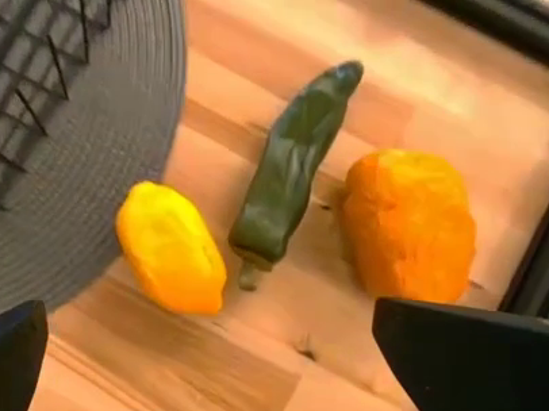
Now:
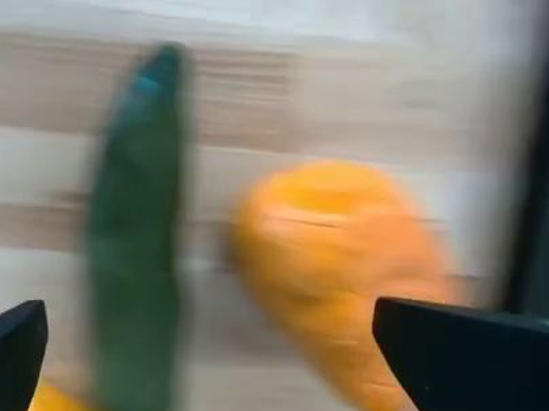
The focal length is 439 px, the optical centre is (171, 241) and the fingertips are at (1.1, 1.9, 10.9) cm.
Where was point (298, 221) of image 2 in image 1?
[393, 162]
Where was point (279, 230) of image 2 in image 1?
[380, 164]
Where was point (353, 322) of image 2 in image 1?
[412, 223]
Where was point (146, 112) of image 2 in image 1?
[331, 88]
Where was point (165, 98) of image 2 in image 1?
[345, 85]
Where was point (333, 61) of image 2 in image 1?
[436, 117]
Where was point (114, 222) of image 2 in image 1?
[293, 134]
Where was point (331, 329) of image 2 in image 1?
[398, 225]
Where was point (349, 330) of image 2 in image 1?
[408, 228]
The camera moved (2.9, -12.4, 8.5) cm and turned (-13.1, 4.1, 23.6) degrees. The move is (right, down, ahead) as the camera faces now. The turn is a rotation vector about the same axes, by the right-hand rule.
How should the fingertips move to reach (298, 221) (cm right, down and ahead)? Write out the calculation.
Same point in image 1: (393, 162)
Lens distortion: small
With the camera's turn undone = (393, 162) rotated by (13.1, -4.1, -23.6) degrees = (300, -25)
Parallax in y = -25 - 221 = -246 px
Pixels from centre = -25 - 241 = -266 px
Depth = (focal length * move down - pixels from centre * move ahead) / parallax = (439 * (-12.4) - (-266) * 8.5) / (-246) = (-5443.6 - (-2261)) / (-246) = -3182.6 / (-246) = 12.9 cm
Right of the camera = (x - centre x) * depth / focal length = (298 - 171) * 12.9 / 439 = 3.7 cm
Down from the camera = (y - centre y) * depth / focal length = (221 - 241) * 12.9 / 439 = -0.6 cm
Offset = (right, down, depth) - fingertips = (3.7, -0.6, 12.9) - (1.1, 1.9, 10.9) = (2.6, -2.5, 2.0) cm
Would closing now pinch that exact spot? no
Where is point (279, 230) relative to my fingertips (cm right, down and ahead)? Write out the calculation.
Same point in image 1: (380, 164)
Lens distortion: small
With the camera's turn undone = (380, 164) rotated by (13.1, -4.1, -23.6) degrees = (289, -18)
Parallax in y = -18 - 230 = -248 px
Pixels from centre = -18 - 241 = -259 px
Depth = (focal length * move down - pixels from centre * move ahead) / parallax = (439 * (-12.4) - (-259) * 8.5) / (-248) = (-5443.6 - (-2201.5)) / (-248) = -3242.1 / (-248) = 13.1 cm
Right of the camera = (x - centre x) * depth / focal length = (279 - 171) * 13.1 / 439 = 3.2 cm
Down from the camera = (y - centre y) * depth / focal length = (230 - 241) * 13.1 / 439 = -0.3 cm
Offset = (right, down, depth) - fingertips = (3.2, -0.3, 13.1) - (1.1, 1.9, 10.9) = (2.1, -2.2, 2.2) cm
Would closing now pinch that exact spot? no
